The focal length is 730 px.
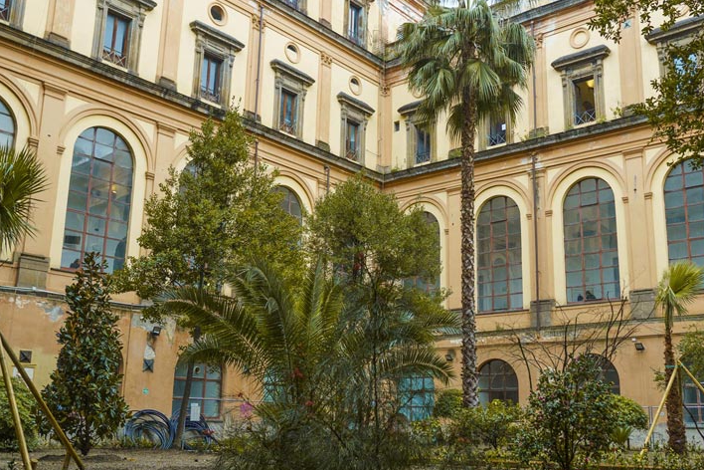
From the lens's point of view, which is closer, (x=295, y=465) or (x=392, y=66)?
(x=295, y=465)

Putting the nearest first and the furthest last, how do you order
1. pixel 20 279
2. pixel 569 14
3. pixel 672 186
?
pixel 20 279
pixel 672 186
pixel 569 14

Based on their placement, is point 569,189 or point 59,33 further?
point 569,189

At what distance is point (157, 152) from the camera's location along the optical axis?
22357 millimetres

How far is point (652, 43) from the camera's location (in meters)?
23.4

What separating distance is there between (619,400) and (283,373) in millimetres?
15161

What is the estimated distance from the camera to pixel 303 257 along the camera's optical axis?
1837cm

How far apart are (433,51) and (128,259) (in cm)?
985

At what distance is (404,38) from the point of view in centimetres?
2214

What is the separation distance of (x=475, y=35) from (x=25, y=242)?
12953 mm

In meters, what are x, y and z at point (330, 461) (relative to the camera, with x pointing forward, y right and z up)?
(3.97, -0.11, -1.23)

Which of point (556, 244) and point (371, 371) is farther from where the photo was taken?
point (556, 244)

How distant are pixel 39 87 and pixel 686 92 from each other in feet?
55.6

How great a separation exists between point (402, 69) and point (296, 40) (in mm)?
4757

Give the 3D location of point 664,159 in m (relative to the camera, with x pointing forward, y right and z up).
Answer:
(21.96, 9.70, 2.33)

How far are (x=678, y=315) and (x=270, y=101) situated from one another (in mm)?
15230

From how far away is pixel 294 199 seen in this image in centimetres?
2607

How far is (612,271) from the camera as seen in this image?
2272cm

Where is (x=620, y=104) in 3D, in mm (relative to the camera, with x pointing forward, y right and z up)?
(23798, 9009, 4381)

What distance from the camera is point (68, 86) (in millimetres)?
20550

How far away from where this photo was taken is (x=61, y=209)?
65.3ft

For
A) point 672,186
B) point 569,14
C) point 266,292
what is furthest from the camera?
point 569,14

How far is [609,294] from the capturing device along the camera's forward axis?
2247 cm
